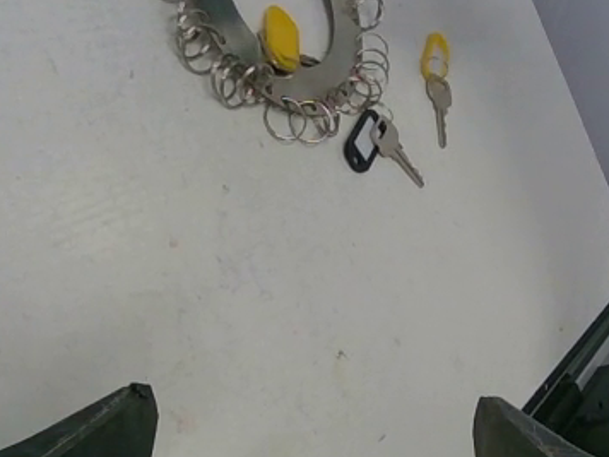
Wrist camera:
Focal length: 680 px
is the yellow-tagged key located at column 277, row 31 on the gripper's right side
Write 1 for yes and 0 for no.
0

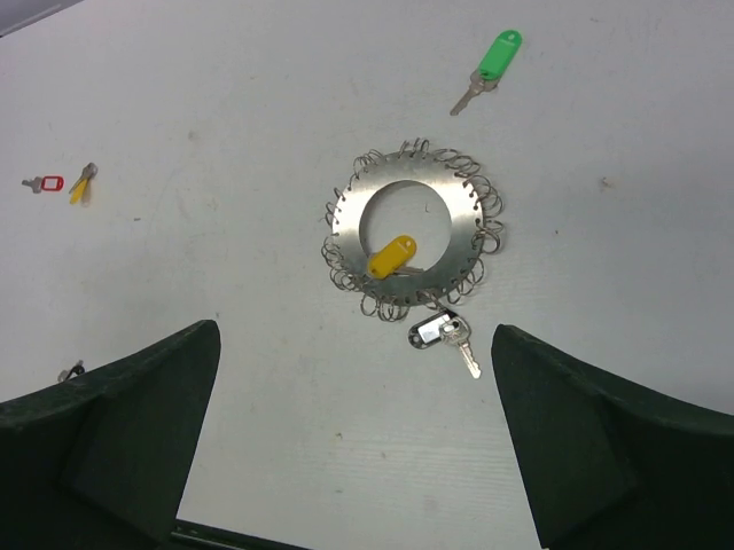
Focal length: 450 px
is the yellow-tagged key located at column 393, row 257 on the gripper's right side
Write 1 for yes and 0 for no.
1

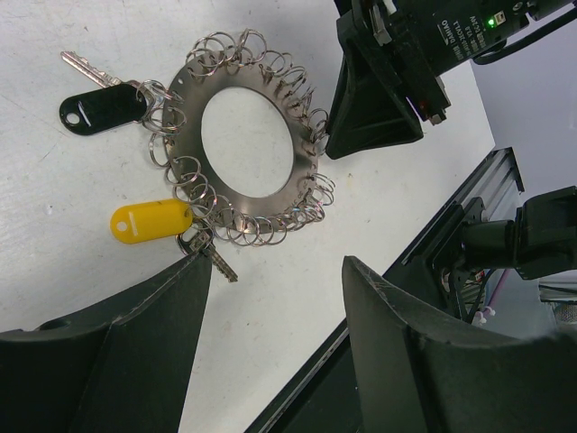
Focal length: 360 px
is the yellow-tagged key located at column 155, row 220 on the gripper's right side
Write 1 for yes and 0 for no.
0

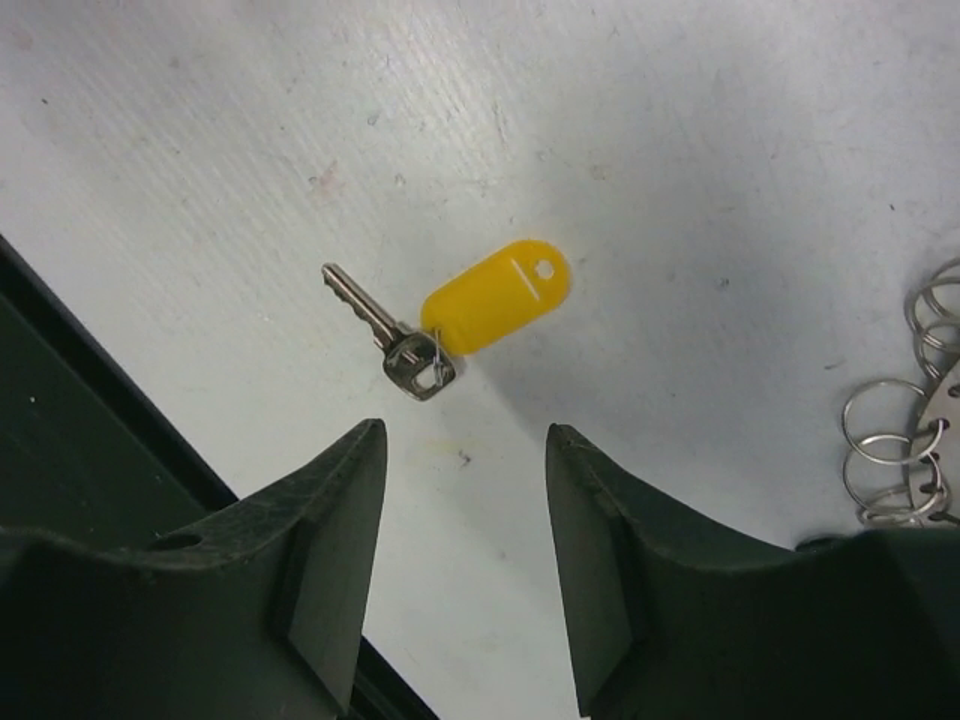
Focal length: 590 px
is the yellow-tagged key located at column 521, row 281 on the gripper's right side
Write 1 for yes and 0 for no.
1

